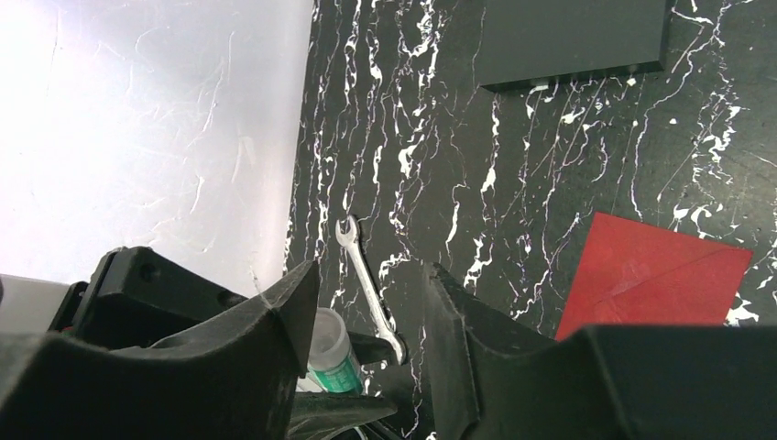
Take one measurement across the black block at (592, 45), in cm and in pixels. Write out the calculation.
Real size: about 16.5 cm
Opposite edges: (482, 45), (665, 45)
Size in pixels = 665 - 482 = 183 px
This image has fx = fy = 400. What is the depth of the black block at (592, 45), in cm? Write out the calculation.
Depth = focal length * real size / size in pixels = 400 * 16.5 / 183 = 36.1 cm
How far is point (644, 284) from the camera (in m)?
0.327
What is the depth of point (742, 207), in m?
0.287
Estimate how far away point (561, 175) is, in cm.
37.7
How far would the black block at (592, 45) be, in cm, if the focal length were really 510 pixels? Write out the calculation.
Depth = focal length * real size / size in pixels = 510 * 16.5 / 183 = 46.0 cm
